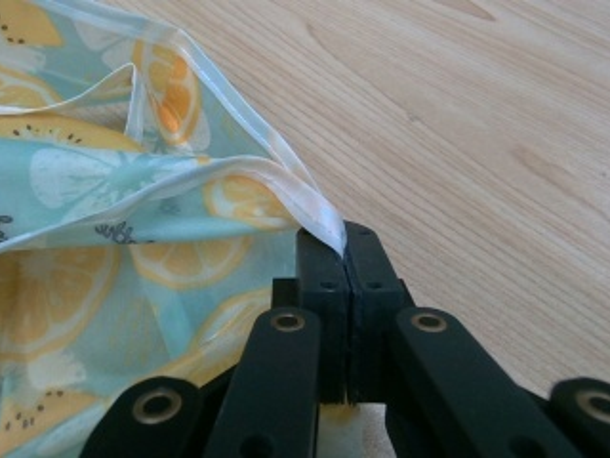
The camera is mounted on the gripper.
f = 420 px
Along the camera's viewing axis, pixel (469,359) is 2.4 inches out.
The estimated depth of pixel (334,172) from the camera is 5.2 inches.
For pixel (290,401) versus pixel (183,214), closer to the camera is pixel (290,401).
Looking through the camera, pixel (296,373) is about 2.4 inches away.
By my estimate, pixel (448,157) is 5.4 inches from the camera.
